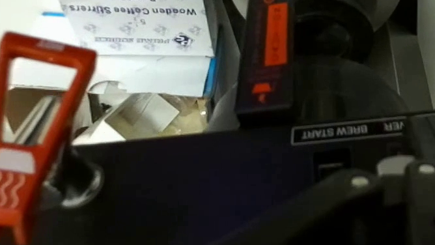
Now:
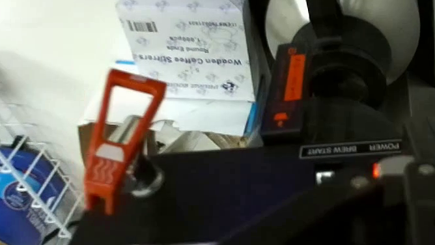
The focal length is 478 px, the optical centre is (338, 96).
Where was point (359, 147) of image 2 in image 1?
[370, 126]
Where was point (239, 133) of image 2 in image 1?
[197, 94]
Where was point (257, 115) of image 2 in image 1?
[219, 74]
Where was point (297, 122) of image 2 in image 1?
[286, 95]
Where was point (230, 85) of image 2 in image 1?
[183, 39]
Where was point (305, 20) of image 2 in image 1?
out of view
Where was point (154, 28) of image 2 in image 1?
out of view
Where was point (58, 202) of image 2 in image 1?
out of view
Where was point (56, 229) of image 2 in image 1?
out of view
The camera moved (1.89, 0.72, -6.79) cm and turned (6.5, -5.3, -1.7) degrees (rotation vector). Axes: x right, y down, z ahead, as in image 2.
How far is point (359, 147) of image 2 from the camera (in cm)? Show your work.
Same point in image 1: (370, 126)
Lens distortion: small
Corrected for the turn = (370, 126) rotated by (-6.5, 5.3, 1.7) degrees = (414, 183)
Shift in x = 414 - 359 = 55 px
Pixels from centre = 414 - 338 = 76 px
Depth = (focal length × move right - pixels from centre × move ahead) / shift = (478 × 1.89 - 76 × (-6.79)) / 55 = (903.42 - (-516.04)) / 55 = 1419.46 / 55 = 25.8 cm
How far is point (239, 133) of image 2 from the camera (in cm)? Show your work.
Same point in image 1: (197, 94)
Lens distortion: small
Corrected for the turn = (197, 94) rotated by (-6.5, 5.3, 1.7) degrees = (243, 144)
Shift in y = 144 - 133 = 11 px
Pixels from centre = 144 - 96 = 48 px
Depth = (focal length × move down - pixels from centre × move ahead) / shift = (478 × 0.72 - 48 × (-6.79)) / 11 = (344.16 - (-325.92)) / 11 = 670.08 / 11 = 60.9 cm
